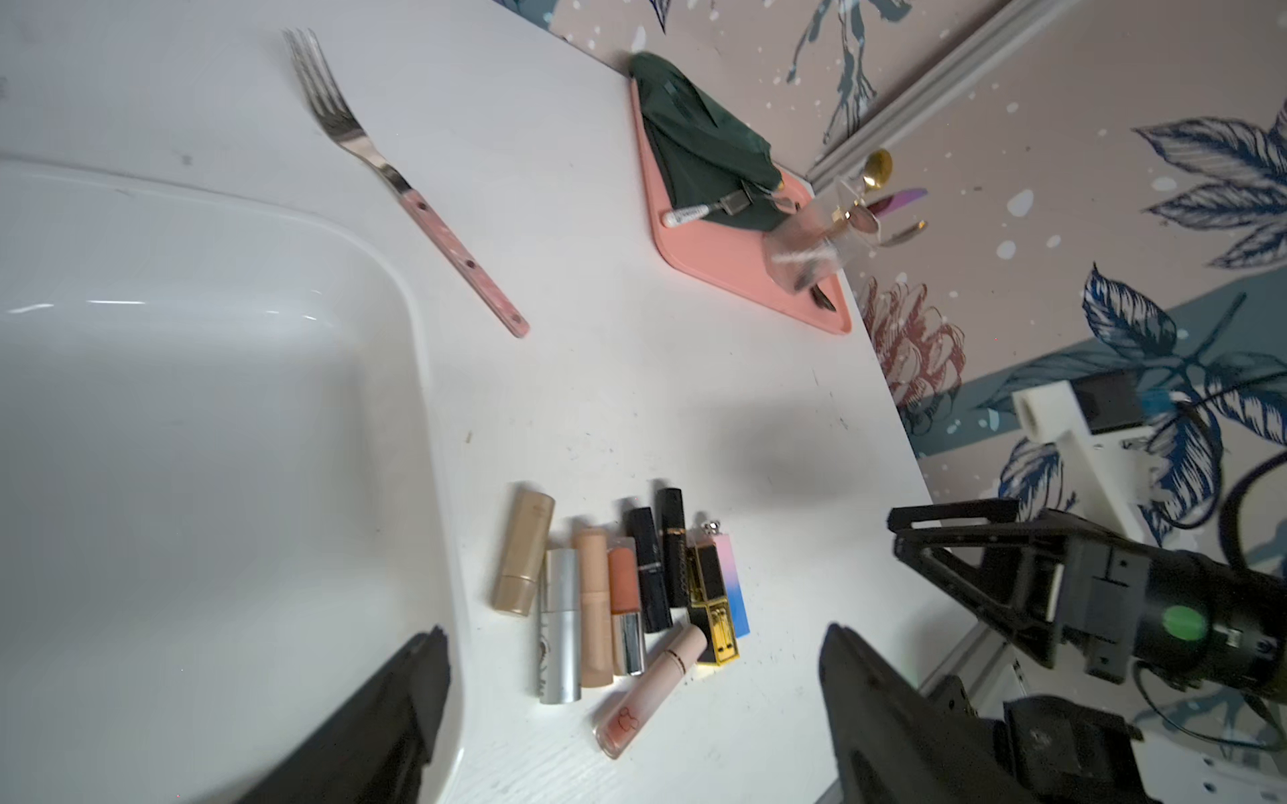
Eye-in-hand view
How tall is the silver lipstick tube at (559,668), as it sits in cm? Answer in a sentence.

It stands 2.2 centimeters high.

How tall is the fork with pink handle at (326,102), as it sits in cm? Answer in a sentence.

I'd say 2.2 centimeters.

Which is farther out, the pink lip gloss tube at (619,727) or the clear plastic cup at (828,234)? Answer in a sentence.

I'd go with the clear plastic cup.

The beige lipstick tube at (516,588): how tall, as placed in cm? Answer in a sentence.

It stands 2.0 centimeters high.

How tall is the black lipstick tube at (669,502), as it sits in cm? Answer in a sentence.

I'd say 2.0 centimeters.

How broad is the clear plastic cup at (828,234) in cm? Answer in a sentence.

That'd be about 8.8 centimeters.

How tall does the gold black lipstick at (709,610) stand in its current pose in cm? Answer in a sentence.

Its top is 2.3 centimeters up.

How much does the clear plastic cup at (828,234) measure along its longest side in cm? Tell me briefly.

close to 13.6 centimeters

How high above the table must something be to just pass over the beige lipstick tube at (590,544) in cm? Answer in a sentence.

Its top is 1.9 centimeters up.

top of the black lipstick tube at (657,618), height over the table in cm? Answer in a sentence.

It reaches 1.9 centimeters.

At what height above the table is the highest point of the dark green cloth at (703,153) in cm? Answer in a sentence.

It reaches 4.1 centimeters.

